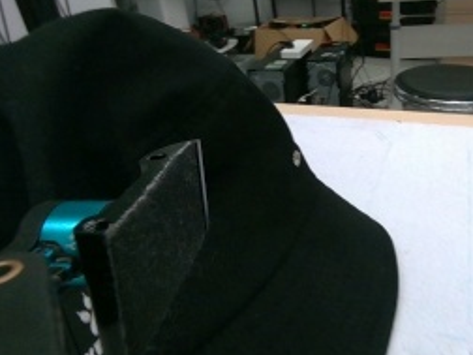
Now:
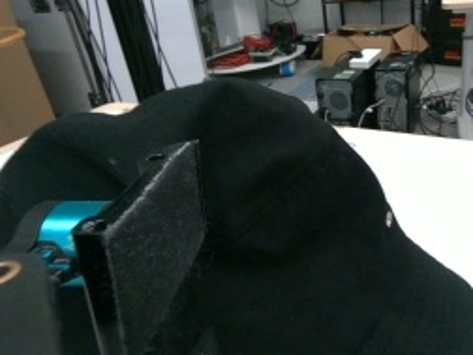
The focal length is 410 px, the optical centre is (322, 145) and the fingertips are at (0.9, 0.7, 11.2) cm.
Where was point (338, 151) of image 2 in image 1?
[238, 83]
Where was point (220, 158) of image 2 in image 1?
[111, 89]
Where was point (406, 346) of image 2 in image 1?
[315, 277]
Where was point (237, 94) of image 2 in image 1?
[127, 22]
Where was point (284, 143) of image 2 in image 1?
[181, 75]
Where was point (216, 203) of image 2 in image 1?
[108, 135]
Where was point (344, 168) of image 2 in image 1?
[246, 101]
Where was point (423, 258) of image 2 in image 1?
[334, 198]
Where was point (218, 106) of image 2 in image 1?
[106, 33]
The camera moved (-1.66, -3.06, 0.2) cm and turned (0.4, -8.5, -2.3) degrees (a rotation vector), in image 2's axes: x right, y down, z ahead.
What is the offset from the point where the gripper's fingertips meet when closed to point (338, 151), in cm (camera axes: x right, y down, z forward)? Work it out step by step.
In image 1: (238, 83)
Lens distortion: small
Corrected for the turn = (238, 83) rotated by (-0.4, 8.5, 2.3) degrees = (302, 85)
Parallax in y = 85 - 151 = -66 px
Pixels from centre = 85 - 145 = -60 px
Depth = (focal length * move down - pixels from centre * move ahead) / parallax = (410 * (-3.06) - (-60) * 0.2) / (-66) = (-1254.6 - (-12)) / (-66) = -1242.6 / (-66) = 18.8 cm
Right of the camera = (x - centre x) * depth / focal length = (338 - 322) * 18.8 / 410 = 0.7 cm
Down from the camera = (y - centre y) * depth / focal length = (151 - 145) * 18.8 / 410 = 0.3 cm
Offset = (right, down, depth) - fingertips = (0.7, 0.3, 18.8) - (0.9, 0.7, 11.2) = (-0.2, -0.4, 7.6) cm
Between the fingers? no
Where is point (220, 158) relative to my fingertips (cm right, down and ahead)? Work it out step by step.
In image 1: (111, 89)
Lens distortion: small
Corrected for the turn = (111, 89) rotated by (-0.4, 8.5, 2.3) degrees = (185, 88)
Parallax in y = 88 - 158 = -70 px
Pixels from centre = 88 - 145 = -57 px
Depth = (focal length * move down - pixels from centre * move ahead) / parallax = (410 * (-3.06) - (-57) * 0.2) / (-70) = (-1254.6 - (-11.4)) / (-70) = -1243.2 / (-70) = 17.8 cm
Right of the camera = (x - centre x) * depth / focal length = (220 - 322) * 17.8 / 410 = -4.4 cm
Down from the camera = (y - centre y) * depth / focal length = (158 - 145) * 17.8 / 410 = 0.6 cm
Offset = (right, down, depth) - fingertips = (-4.4, 0.6, 17.8) - (0.9, 0.7, 11.2) = (-5.3, -0.1, 6.6) cm
Between the fingers? no
